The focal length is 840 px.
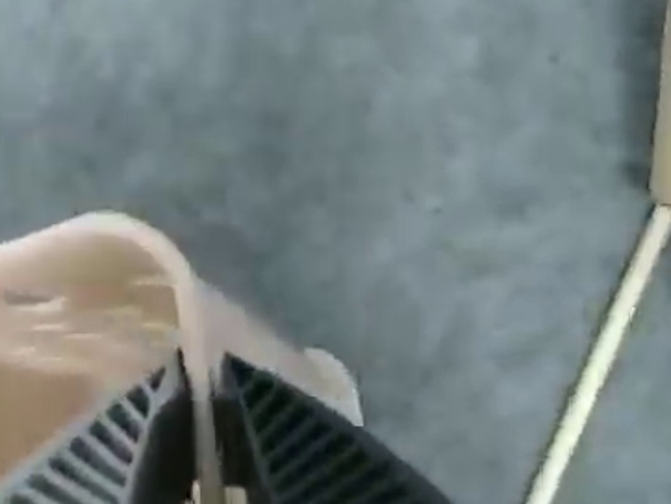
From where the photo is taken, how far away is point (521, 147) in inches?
10.44

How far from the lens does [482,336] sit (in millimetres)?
260

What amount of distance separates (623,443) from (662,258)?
0.056 metres

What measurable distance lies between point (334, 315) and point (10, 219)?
0.384ft

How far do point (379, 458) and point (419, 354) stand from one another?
0.161 metres

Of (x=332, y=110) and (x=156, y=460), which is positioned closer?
(x=156, y=460)

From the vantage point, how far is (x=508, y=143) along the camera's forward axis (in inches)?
10.47

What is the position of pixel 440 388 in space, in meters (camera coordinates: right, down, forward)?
(0.032, 0.042, 0.259)

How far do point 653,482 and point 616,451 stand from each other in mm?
13

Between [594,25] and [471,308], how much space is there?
96 millimetres

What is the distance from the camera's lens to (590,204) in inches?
10.28

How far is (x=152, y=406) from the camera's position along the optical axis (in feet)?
0.370

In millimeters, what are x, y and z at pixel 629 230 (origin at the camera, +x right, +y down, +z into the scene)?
(88, -6, 259)

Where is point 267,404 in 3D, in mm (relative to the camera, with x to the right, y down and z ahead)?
(-9, 21, 114)

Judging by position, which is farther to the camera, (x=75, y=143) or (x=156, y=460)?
(x=75, y=143)

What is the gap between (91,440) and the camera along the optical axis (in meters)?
0.104

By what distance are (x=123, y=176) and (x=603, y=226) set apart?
15.5cm

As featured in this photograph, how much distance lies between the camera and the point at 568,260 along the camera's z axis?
10.23 inches

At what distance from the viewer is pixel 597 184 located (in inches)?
10.29

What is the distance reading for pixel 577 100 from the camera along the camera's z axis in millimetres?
265

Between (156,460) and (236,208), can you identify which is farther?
(236,208)
